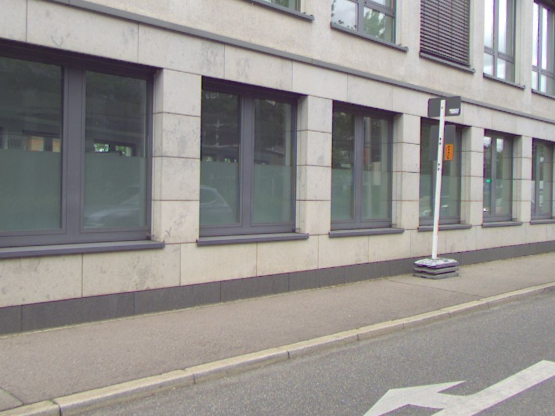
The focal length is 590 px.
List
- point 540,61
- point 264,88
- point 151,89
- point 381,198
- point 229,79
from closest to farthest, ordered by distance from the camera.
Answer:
point 151,89 → point 229,79 → point 264,88 → point 381,198 → point 540,61

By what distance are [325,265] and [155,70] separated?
3.95 meters

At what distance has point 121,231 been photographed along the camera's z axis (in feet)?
21.8

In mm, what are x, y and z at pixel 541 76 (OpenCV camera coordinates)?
(6601, -3222, 16141)

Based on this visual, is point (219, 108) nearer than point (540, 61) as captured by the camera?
Yes

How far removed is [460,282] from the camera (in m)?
10.2

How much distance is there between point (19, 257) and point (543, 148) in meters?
14.4

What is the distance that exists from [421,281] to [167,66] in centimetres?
551

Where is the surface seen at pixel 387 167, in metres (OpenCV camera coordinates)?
(1.96, -0.71, 11.17)

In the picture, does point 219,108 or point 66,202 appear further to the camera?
point 219,108

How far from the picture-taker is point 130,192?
6.76 meters

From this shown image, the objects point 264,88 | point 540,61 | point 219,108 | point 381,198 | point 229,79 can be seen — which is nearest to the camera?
point 229,79

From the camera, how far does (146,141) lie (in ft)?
22.8

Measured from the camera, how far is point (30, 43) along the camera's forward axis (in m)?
5.67

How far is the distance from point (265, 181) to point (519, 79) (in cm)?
913

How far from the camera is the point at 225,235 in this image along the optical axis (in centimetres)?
770

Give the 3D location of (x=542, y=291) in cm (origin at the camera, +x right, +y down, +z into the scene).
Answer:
(415, 127, 1024)

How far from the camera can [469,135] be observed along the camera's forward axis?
510 inches

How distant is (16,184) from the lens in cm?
571

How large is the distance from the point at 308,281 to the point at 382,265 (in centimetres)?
197

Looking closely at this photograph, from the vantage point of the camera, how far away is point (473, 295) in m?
9.07

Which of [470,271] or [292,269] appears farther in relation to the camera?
[470,271]

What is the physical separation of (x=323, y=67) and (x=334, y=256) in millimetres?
2784
